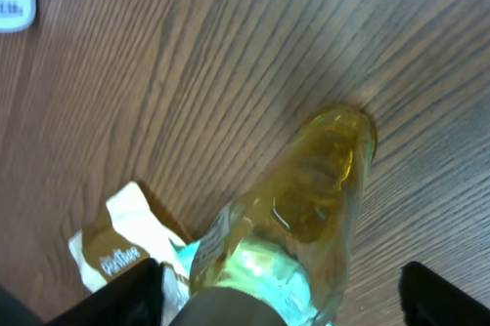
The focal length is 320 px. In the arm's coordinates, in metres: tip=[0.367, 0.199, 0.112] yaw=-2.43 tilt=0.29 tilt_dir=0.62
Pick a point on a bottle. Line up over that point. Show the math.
Bottle: pixel (272, 254)
Where the gripper would land: (346, 145)
Error right in the picture ~ 0.000 m
Error up in the picture ~ 0.020 m, ignoring height (the point only appears below the landing spot because of the viewpoint)
Picture right, in the arm's axes = (cos(yaw), sin(yaw)) = (cos(-2.43), sin(-2.43)) = (-0.757, -0.653)
Picture up, in the arm's axes = (-sin(yaw), cos(yaw)) = (0.653, -0.757)
Move = error right * picture right + error up * picture up = 0.000 * (-0.757, -0.653) + 0.020 * (0.653, -0.757) = (0.013, -0.015) m
New position = tip + move = (0.367, 0.199) + (0.013, -0.015) = (0.380, 0.184) m
Distance to move = sqrt(0.013**2 + (-0.015)**2) = 0.01985 m
Lined up before moving (within 0.02 m)? 0.01985 < 0.02, so yes
